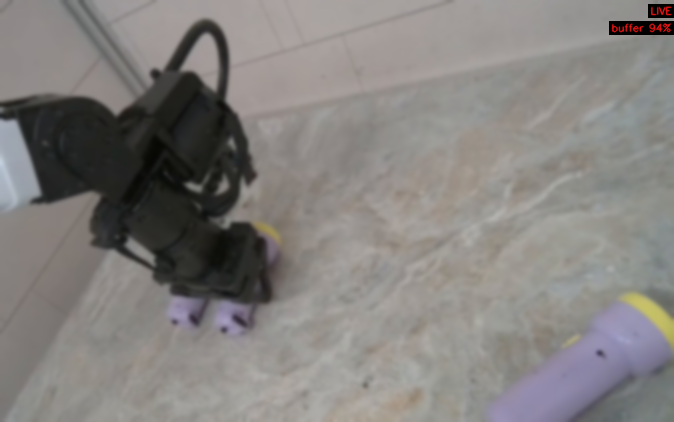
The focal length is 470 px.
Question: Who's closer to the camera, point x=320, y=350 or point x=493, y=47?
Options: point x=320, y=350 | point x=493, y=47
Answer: point x=320, y=350

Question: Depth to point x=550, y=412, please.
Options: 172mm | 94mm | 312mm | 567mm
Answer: 312mm

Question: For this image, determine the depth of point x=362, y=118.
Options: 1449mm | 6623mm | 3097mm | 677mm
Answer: 677mm

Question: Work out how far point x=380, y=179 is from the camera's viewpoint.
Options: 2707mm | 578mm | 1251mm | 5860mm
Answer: 578mm

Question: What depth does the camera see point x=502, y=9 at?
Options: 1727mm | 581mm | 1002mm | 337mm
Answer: 581mm

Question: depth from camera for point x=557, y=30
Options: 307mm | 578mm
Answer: 578mm

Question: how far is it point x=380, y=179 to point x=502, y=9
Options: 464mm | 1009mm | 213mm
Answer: 213mm

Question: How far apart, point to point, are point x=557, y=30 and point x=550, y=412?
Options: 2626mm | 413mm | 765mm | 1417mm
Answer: 413mm

